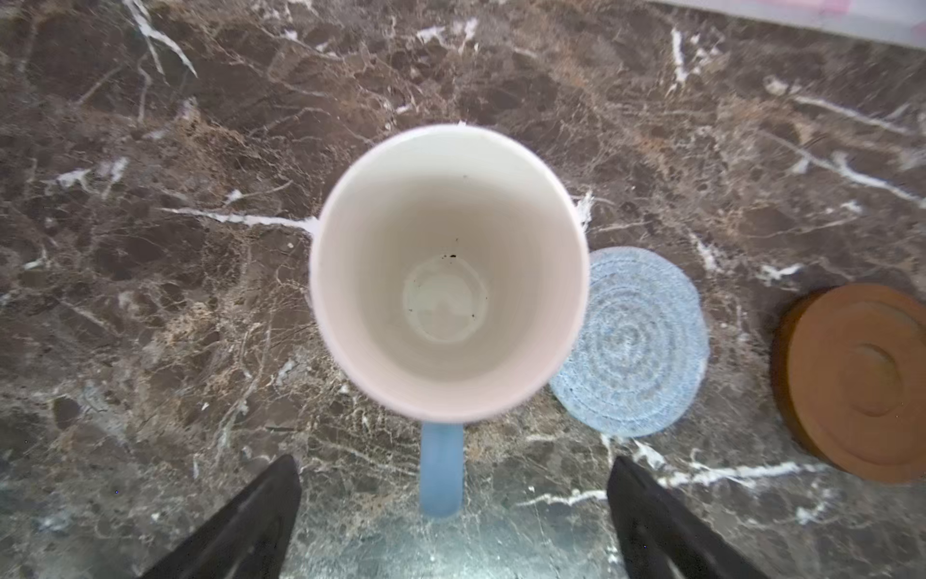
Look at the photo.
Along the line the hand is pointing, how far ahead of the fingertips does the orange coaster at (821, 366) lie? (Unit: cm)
Approximately 9.1 cm.
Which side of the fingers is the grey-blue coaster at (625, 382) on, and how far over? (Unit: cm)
Right by 10.7 cm.
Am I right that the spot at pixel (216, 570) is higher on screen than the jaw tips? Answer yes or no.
No.
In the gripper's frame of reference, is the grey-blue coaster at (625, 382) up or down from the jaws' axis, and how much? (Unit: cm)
Down by 4.7 cm.
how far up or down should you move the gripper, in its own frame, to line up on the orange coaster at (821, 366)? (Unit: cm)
Down by 3.9 cm.
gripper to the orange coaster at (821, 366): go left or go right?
Right.
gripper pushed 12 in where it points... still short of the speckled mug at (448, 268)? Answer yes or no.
No.
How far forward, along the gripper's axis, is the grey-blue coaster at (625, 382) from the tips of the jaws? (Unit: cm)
Approximately 8.8 cm.
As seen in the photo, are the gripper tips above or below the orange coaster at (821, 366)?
Below.
